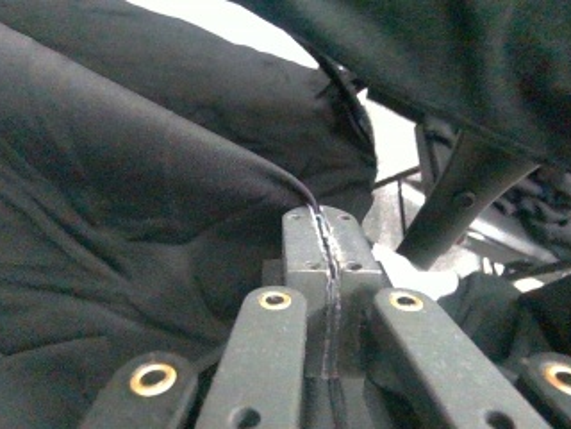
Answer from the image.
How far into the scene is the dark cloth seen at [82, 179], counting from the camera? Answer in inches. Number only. 7.3
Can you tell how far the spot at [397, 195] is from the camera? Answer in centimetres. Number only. 118.7
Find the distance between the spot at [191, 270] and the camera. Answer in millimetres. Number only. 196
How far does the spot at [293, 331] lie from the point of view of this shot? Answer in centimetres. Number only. 6.4
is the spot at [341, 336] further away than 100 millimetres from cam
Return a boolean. False
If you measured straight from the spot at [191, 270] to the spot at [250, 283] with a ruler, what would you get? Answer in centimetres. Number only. 3.0
